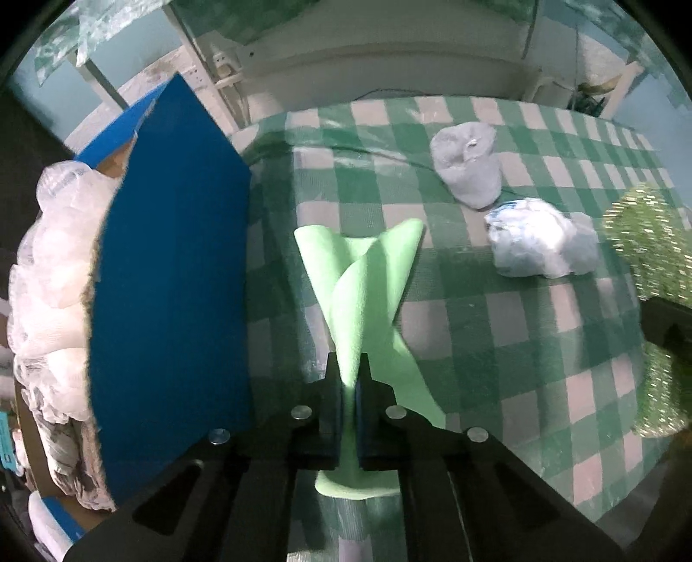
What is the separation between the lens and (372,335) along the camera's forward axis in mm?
133

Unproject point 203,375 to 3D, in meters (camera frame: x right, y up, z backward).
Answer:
(-0.065, -0.039, -0.105)

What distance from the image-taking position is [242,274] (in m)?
0.165

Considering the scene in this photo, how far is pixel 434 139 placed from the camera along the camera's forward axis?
0.505 ft

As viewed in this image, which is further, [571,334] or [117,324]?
[571,334]

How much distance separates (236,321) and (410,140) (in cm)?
18.6

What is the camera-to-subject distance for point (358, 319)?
0.110 metres

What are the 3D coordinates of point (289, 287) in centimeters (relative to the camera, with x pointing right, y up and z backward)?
(-3.3, 0.2, -15.6)

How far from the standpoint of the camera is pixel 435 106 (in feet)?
0.607

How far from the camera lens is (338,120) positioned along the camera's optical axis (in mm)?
188

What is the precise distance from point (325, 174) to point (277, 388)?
0.145 m

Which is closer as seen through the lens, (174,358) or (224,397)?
(174,358)

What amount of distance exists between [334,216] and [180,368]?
0.125m

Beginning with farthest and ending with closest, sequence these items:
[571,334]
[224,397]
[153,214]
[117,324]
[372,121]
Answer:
1. [372,121]
2. [571,334]
3. [224,397]
4. [153,214]
5. [117,324]

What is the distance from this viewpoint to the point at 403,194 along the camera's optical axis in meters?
0.173

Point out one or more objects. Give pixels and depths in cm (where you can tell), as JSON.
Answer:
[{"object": "pale green cloth", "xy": [368, 285]}, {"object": "green-and-white checked table", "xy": [498, 329], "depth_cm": 14.6}]

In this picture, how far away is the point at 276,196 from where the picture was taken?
0.574 feet

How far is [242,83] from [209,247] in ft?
2.362
